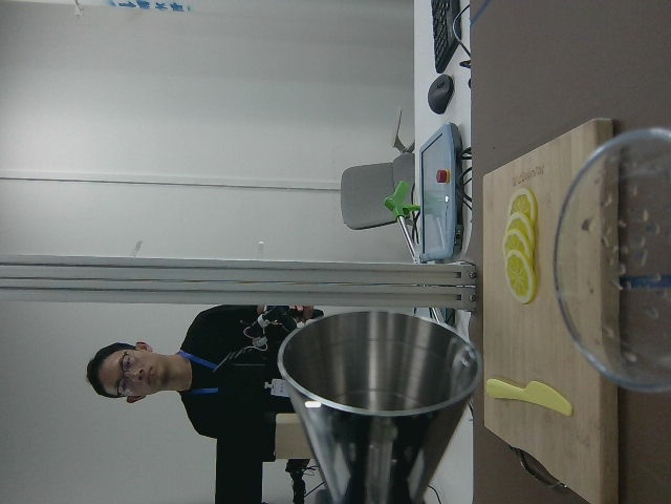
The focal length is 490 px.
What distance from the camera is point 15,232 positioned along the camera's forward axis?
2487mm

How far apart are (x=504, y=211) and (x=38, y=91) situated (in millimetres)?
2750

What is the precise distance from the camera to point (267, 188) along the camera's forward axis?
262.3 cm

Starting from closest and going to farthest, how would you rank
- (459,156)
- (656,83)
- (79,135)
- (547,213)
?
(656,83)
(547,213)
(459,156)
(79,135)

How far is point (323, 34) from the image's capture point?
2.705 meters

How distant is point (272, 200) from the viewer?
262.1 centimetres

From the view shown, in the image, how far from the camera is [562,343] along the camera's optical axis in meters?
0.458

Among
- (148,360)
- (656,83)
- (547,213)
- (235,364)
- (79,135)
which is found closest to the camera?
(656,83)

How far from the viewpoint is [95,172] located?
2535 mm

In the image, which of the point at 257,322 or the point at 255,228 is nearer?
the point at 257,322

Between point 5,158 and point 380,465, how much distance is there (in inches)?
116.09

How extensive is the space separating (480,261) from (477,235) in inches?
1.69

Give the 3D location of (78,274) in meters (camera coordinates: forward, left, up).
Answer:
(0.641, 0.339, -0.026)

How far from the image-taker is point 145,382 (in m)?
1.743

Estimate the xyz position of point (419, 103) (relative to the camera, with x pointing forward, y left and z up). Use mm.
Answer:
(1391, -239, 431)

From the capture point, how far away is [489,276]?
624 millimetres

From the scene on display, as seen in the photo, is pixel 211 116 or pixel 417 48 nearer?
pixel 417 48

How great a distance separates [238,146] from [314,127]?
0.422 m

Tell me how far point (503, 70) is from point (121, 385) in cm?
163.6

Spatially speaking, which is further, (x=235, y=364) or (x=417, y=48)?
(x=417, y=48)

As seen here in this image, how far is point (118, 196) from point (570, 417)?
253.4cm

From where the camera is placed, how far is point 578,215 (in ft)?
0.475

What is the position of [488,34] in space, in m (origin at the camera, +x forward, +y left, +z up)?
(0.683, -0.213, 0.309)
